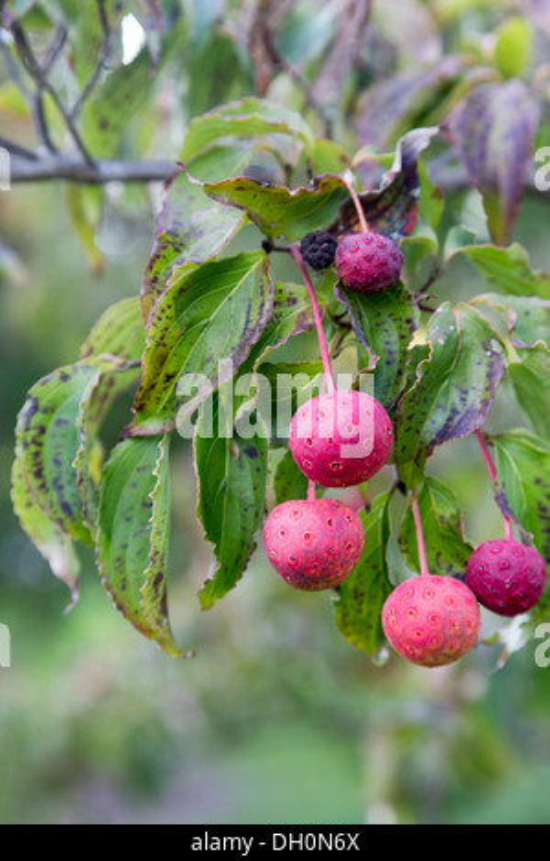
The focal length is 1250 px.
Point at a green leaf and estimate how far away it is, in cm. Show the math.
Position in the image: (138, 535)
Edge pixels: (132, 440), (145, 636)
Size in the image = sqrt((145 - 132)**2 + (636 - 440)**2) = 196 px
Physical size ~ 4.5 cm
Depth = focal length * physical size / size in the image = 1250 * 4.5 / 196 = 28.7 cm
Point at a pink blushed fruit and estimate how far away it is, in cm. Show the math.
Position in the image: (341, 438)
Edge pixels: (290, 449), (391, 425)
Size in the image = sqrt((391 - 290)**2 + (449 - 425)**2) = 104 px
Physical size ~ 2.0 cm
Depth = focal length * physical size / size in the image = 1250 * 2.0 / 104 = 24.0 cm
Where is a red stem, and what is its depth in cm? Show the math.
Position in the image: (316, 319)
Edge pixels: (296, 246), (334, 391)
Size in the image = sqrt((334 - 296)**2 + (391 - 246)**2) = 150 px
Physical size ~ 3.4 cm
Depth = focal length * physical size / size in the image = 1250 * 3.4 / 150 = 28.3 cm
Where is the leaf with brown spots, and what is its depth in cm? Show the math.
Position in the image: (448, 387)
Edge pixels: (406, 484), (481, 316)
Size in the image = sqrt((481 - 406)**2 + (484 - 316)**2) = 184 px
Physical size ~ 4.0 cm
Depth = focal length * physical size / size in the image = 1250 * 4.0 / 184 = 27.2 cm
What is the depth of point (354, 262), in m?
0.26
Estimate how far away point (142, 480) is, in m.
0.28
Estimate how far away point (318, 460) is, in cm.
24.4
